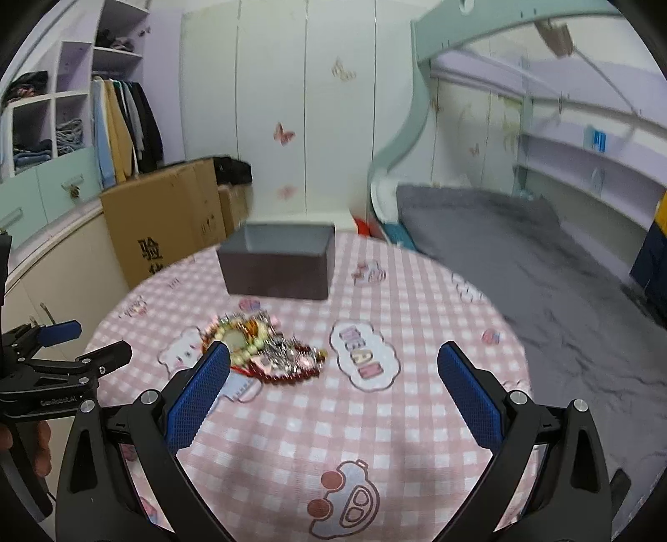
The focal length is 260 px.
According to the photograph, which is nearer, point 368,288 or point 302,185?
point 368,288

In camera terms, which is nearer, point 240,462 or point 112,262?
point 240,462

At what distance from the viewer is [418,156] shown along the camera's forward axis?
140.2 cm

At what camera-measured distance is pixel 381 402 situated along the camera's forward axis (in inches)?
7.84

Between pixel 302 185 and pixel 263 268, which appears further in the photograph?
pixel 302 185

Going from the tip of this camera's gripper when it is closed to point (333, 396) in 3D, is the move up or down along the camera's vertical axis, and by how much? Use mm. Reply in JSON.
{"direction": "down", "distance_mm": 73}

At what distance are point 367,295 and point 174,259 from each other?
85.4 centimetres

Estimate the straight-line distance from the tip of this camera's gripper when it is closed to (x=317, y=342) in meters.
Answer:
0.141

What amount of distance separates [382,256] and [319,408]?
278mm

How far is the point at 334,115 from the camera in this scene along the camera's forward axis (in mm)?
1260

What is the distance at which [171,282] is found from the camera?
1.179 ft

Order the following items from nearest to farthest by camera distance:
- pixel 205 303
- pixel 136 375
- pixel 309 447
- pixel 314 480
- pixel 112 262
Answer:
1. pixel 314 480
2. pixel 309 447
3. pixel 136 375
4. pixel 205 303
5. pixel 112 262

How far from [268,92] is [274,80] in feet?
0.265

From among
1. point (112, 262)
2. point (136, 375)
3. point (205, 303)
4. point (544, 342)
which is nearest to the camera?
point (136, 375)

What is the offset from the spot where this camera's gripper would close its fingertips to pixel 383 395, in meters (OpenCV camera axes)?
(0.043, 0.073, 0.076)

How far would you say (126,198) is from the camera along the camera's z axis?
704 millimetres

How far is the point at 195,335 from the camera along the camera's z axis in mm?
266

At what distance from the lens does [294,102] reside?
3.935 feet

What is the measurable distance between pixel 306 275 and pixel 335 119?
1.297m

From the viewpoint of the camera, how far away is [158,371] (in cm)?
21.6

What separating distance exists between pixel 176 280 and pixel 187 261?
0.205 feet

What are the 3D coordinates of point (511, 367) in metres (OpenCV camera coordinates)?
(0.191, 0.102, 0.212)

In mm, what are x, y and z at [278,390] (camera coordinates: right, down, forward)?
(-49, 107, 212)

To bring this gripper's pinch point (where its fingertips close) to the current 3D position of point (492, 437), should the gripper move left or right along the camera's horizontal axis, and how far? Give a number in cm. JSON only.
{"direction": "right", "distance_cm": 4.9}

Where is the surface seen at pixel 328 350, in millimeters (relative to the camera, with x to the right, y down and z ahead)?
(-4, 80, 253)

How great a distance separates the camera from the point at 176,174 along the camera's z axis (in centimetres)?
69.7

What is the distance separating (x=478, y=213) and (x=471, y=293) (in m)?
1.034
